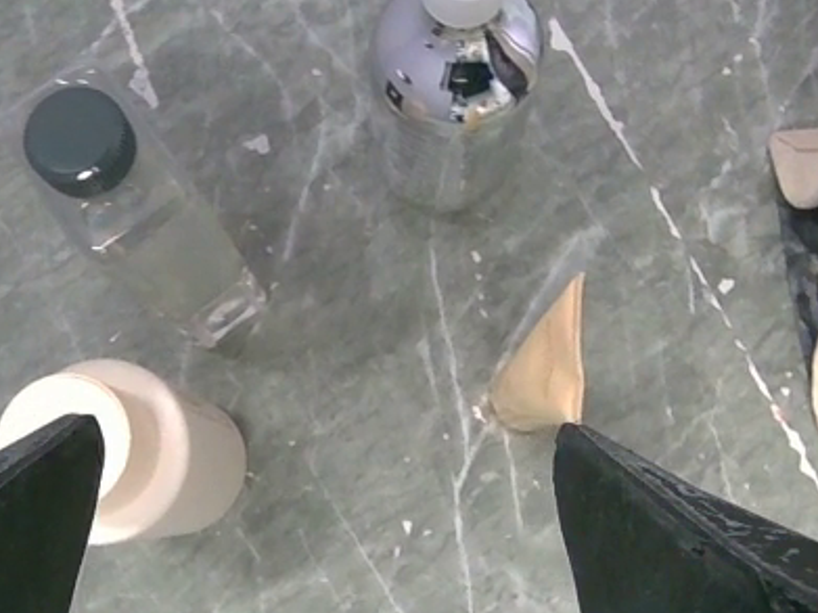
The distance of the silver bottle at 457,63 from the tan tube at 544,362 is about 12 cm.
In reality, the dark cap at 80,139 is 4 cm wide.
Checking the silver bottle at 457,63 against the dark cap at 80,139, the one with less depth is the dark cap.
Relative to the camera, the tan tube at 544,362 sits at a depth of 30 cm.
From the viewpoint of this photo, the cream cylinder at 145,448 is 29 cm away.
